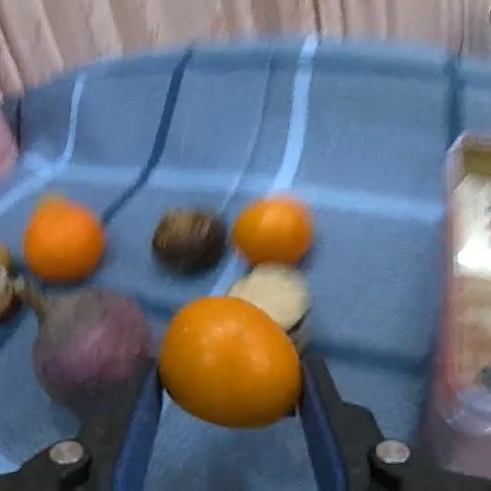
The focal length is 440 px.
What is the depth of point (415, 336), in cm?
17.0
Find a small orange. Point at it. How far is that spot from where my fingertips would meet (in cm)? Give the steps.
Where the fingertips would meet: at (229, 381), depth ≈ 12.9 cm
Small orange: at (229, 365), depth ≈ 10.3 cm
Ahead = object depth - fingertip depth = 10.3 - 12.9 = -2.6 cm
Right of the fingertips ≈ 0.0 cm
Down from the fingertips ≈ -1.1 cm
Distance = sqrt(ahead^2 + right^2 + down^2) = sqrt((-2.6)^2 + 0.0^2 + (-1.1)^2) = 2.8 cm
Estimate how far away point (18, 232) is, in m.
0.29
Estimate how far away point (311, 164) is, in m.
0.27
